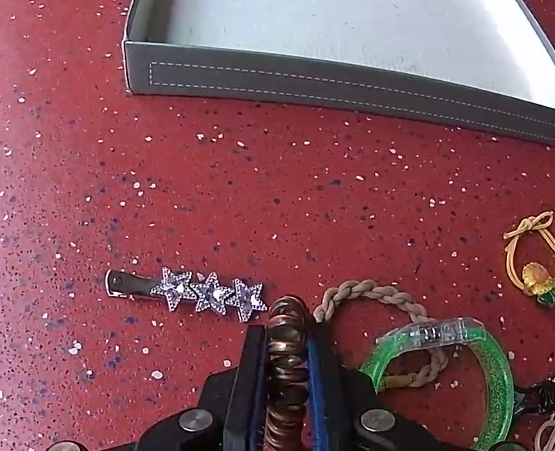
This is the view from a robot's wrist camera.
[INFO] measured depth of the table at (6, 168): 173 mm
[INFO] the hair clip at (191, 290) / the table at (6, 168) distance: 109 mm
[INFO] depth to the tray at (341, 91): 211 mm
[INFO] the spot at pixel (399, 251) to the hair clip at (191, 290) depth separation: 36 mm
